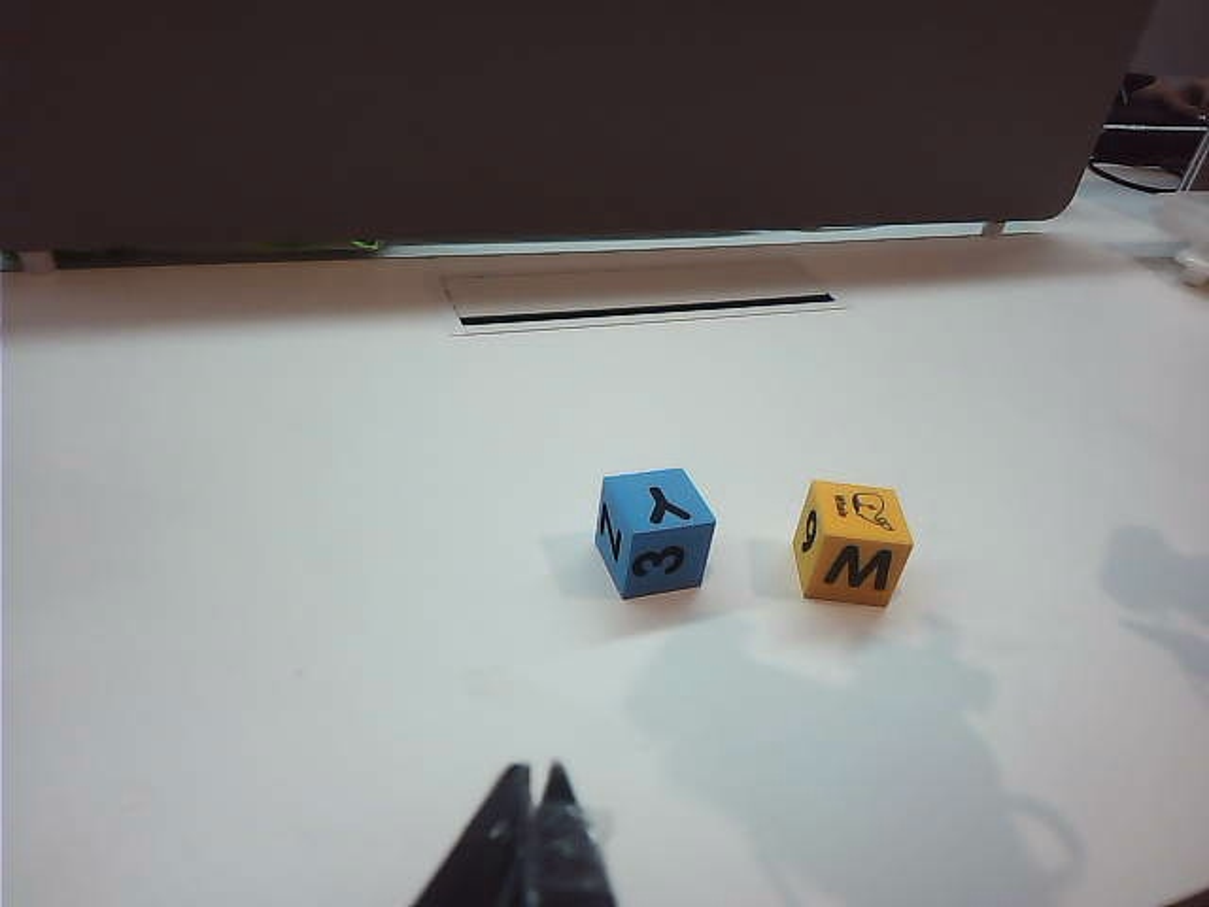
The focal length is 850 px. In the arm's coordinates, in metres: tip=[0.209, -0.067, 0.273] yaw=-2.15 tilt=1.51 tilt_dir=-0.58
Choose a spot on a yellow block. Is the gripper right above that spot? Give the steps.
Yellow block: pixel (851, 541)
Spot straight below the gripper: below the picture
Offset right in the picture ≈ 0.150 m
Offset up in the picture ≈ 0.318 m
Picture right, in the arm's axes = (cos(yaw), sin(yaw)) = (cos(-2.15), sin(-2.15)) = (-0.547, -0.837)
Picture up, in the arm's axes = (-sin(yaw), cos(yaw)) = (0.837, -0.547)
Move = offset right × picture right + offset up × picture up = 0.150 × (-0.547, -0.837) + 0.318 × (0.837, -0.547) = (0.184, -0.299) m
New position = tip + move = (0.209, -0.067) + (0.184, -0.299) = (0.393, -0.366) m
Distance to move = √(0.184² + (-0.299)²) = 0.351 m
Lined up (within 0.02 m)? 0.351 ≥ 0.02, so no
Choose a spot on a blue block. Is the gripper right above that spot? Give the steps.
Blue block: pixel (656, 535)
Spot straight below the gripper: below the picture
Offset right in the picture ≈ 0.042 m
Offset up in the picture ≈ 0.307 m
Picture right, in the arm's axes = (cos(yaw), sin(yaw)) = (cos(-2.15), sin(-2.15)) = (-0.547, -0.837)
Picture up, in the arm's axes = (-sin(yaw), cos(yaw)) = (0.837, -0.547)
Move = offset right × picture right + offset up × picture up = 0.042 × (-0.547, -0.837) + 0.307 × (0.837, -0.547) = (0.234, -0.203) m
New position = tip + move = (0.209, -0.067) + (0.234, -0.203) = (0.443, -0.270) m
Distance to move = √(0.234² + (-0.203)²) = 0.310 m
Lined up (within 0.02 m)? 0.310 ≥ 0.02, so no
